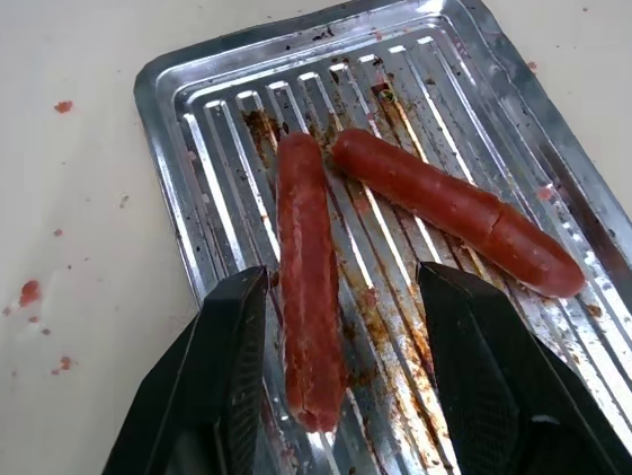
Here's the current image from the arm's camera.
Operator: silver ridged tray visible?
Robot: Yes
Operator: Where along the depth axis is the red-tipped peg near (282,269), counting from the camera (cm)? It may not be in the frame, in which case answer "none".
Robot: none
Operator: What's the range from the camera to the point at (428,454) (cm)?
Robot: About 13.0 centimetres
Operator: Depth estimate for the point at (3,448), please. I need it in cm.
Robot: About 12.9 centimetres
